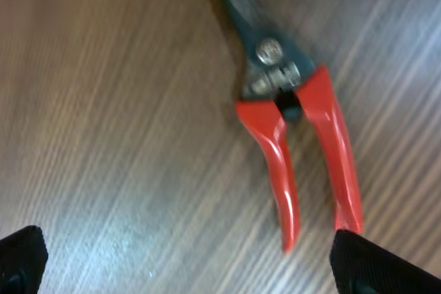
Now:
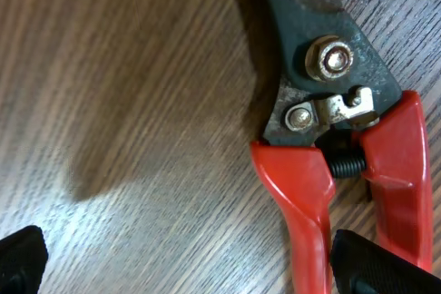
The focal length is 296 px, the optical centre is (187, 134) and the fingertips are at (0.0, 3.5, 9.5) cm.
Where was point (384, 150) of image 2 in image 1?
[310, 99]
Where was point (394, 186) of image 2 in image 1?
[320, 120]
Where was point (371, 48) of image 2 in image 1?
[293, 44]
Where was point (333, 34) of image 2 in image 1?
[270, 37]
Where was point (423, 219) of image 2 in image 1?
[339, 139]
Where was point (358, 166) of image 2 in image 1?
[298, 110]
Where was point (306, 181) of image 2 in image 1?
[266, 119]
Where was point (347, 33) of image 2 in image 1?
[277, 36]
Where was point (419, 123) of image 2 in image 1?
[329, 81]
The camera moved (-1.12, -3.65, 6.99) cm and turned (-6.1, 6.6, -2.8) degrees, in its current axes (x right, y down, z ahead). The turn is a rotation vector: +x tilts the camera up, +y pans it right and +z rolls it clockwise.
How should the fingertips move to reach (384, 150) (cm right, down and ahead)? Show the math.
In image 1: (310, 99)
Lens distortion: small
With the camera's turn undone = (310, 99) rotated by (6.1, -6.6, 2.8) degrees = (276, 74)
Parallax in x = 276 − 384 = -108 px
Pixels from centre = 276 − 187 = 89 px
Depth = (focal length × move right − pixels from centre × move ahead) / parallax = (296 × (-1.12) − 89 × 6.99) / (-108) = (-331.52 − 622.11) / (-108) = -953.63 / (-108) = 8.8 cm
Right of the camera = (x − centre x) × depth / focal length = (384 − 187) × 8.8 / 296 = 5.9 cm
Down from the camera = (y − centre y) × depth / focal length = (150 − 134) × 8.8 / 296 = 0.5 cm
From the fingertips = (right, down, depth) − fingertips = (5.9, 0.5, 8.8) − (0.0, 3.5, 9.5) = (5.9, -3.0, -0.7) cm
Between the fingers? no
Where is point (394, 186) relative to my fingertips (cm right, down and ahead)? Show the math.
In image 1: (320, 120)
Lens distortion: small
With the camera's turn undone = (320, 120) rotated by (6.1, -6.6, 2.8) degrees = (283, 95)
Parallax in x = 283 − 394 = -111 px
Pixels from centre = 283 − 187 = 96 px
Depth = (focal length × move right − pixels from centre × move ahead) / parallax = (296 × (-1.12) − 96 × 6.99) / (-111) = (-331.52 − 671.04) / (-111) = -1002.56 / (-111) = 9.0 cm
Right of the camera = (x − centre x) × depth / focal length = (394 − 187) × 9.0 / 296 = 6.3 cm
Down from the camera = (y − centre y) × depth / focal length = (186 − 134) × 9.0 / 296 = 1.6 cm
From the fingertips = (right, down, depth) − fingertips = (6.3, 1.6, 9.0) − (0.0, 3.5, 9.5) = (6.3, -1.9, -0.5) cm
Between the fingers? no
